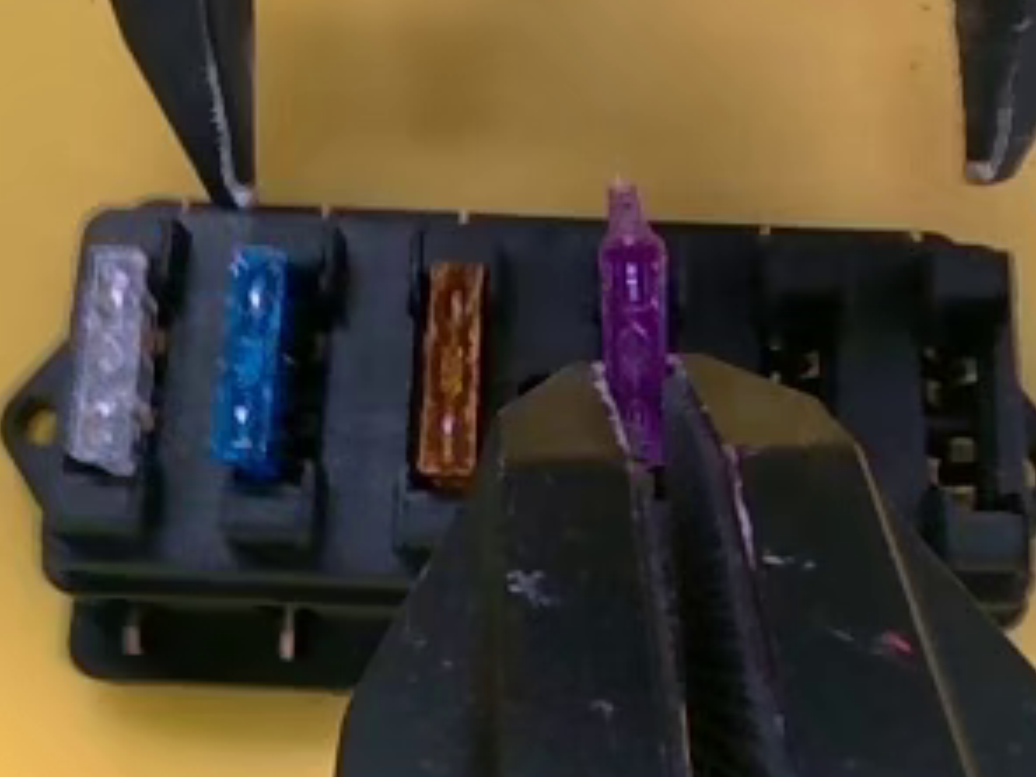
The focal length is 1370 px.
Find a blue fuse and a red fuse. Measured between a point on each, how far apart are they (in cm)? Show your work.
Blue fuse: at (257, 299), depth: about 13.1 cm
Red fuse: at (453, 288), depth: about 13.4 cm
Difference across the image: about 1.9 cm
Depth difference = 13.4 - 13.1 = 0.3 cm
Total distance = sqrt(difference across the image^2 + depth difference^2) = sqrt(1.9^2 + 0.3^2) = 1.9 cm
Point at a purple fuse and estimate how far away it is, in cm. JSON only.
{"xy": [631, 264], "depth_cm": 10.8}
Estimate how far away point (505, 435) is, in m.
0.080
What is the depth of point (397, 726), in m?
0.064
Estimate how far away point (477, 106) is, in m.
0.169
